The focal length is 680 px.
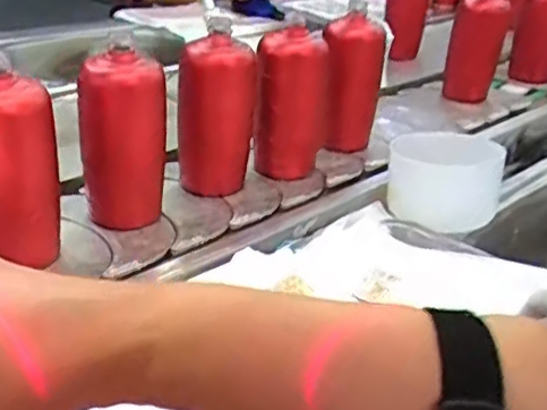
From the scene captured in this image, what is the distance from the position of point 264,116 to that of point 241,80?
0.088 meters

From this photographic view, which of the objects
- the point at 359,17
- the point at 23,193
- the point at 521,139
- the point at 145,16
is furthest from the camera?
the point at 145,16

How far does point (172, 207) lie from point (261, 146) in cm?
15.6

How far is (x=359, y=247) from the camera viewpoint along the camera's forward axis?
71.0 centimetres

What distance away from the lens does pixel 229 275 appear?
62.9cm

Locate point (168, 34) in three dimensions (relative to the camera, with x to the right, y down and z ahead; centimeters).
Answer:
(-24.8, -40.2, 159.0)

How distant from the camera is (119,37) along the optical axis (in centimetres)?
64.7

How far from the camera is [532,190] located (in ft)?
3.398

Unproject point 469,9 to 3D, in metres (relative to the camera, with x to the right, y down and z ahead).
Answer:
(0.371, -0.371, 1.306)

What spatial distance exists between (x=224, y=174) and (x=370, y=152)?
28.0 cm

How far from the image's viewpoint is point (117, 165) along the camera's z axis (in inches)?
26.88

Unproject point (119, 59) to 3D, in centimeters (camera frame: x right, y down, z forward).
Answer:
(-14.7, -13.9, 64.2)

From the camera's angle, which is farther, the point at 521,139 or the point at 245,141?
the point at 521,139

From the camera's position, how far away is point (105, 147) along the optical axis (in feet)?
2.214

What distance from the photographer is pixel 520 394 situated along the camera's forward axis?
23.5 cm

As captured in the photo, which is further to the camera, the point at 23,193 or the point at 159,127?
the point at 159,127

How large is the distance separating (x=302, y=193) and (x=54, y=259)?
30.7cm

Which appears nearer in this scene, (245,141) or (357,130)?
(245,141)

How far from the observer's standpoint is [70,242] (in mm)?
665

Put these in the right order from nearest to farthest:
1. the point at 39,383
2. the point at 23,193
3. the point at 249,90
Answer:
the point at 39,383 < the point at 23,193 < the point at 249,90

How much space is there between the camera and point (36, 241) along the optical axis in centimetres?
60.0

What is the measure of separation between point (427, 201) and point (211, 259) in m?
0.301

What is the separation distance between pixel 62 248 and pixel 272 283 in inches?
8.22
